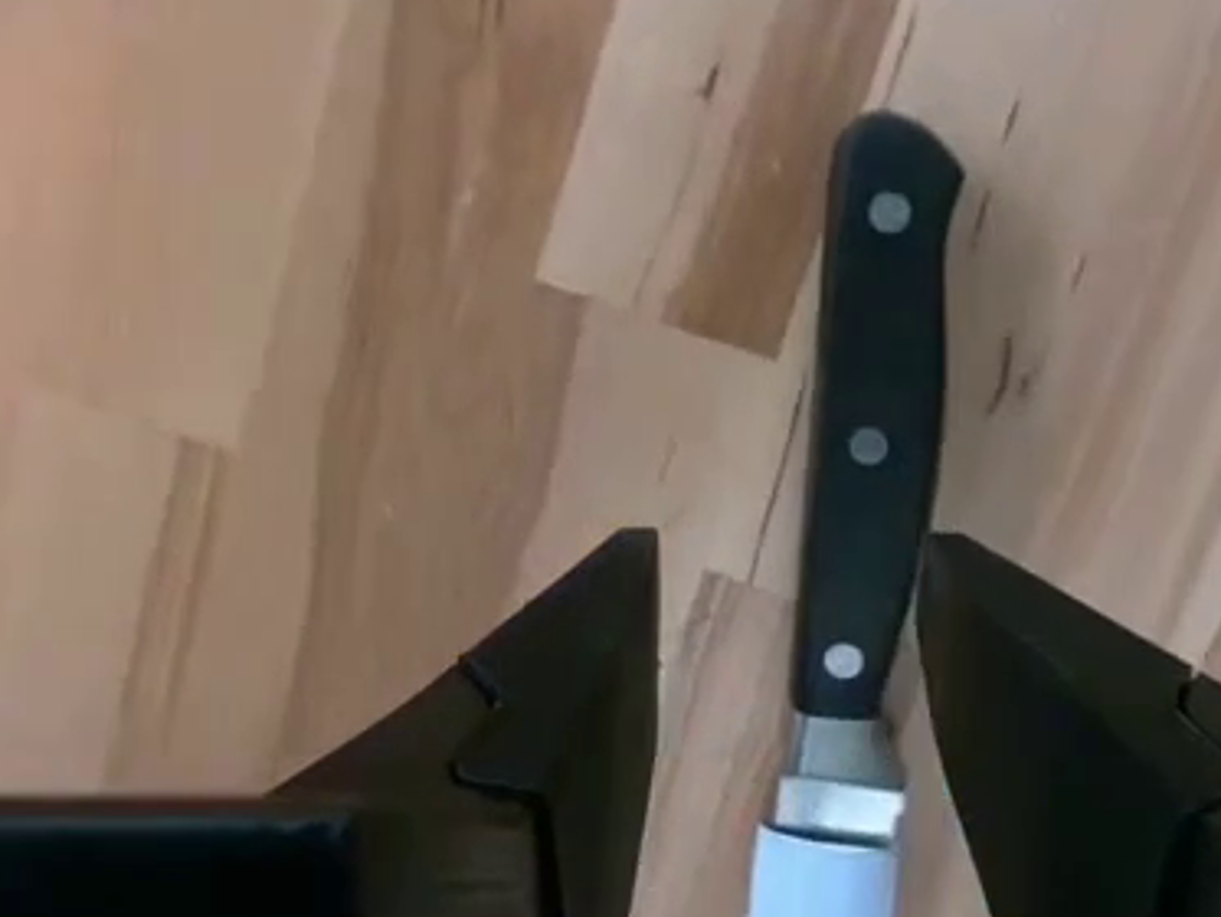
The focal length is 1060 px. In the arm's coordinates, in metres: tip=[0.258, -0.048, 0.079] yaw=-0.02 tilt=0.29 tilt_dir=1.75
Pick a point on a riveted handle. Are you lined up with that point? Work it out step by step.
Riveted handle: at (862, 437)
Spot straight below the gripper: (773, 492)
Error right in the picture ≈ 0.015 m
Error up in the picture ≈ 0.011 m
Picture right, in the arm's axes = (cos(yaw), sin(yaw)) = (cos(-0.02), sin(-0.02)) = (1.000, -0.020)
Picture up, in the arm's axes = (-sin(yaw), cos(yaw)) = (0.020, 1.000)
Move = error right · picture right + error up · picture up = 0.015 · (1.000, -0.020) + 0.011 · (0.020, 1.000) = (0.015, 0.011) m
Target = tip + move = (0.258, -0.048) + (0.015, 0.011) = (0.273, -0.037) m
Distance to move = √(0.015² + 0.011²) = 0.019 m
Lined up (within 0.02 m)? 0.019 < 0.02, so yes
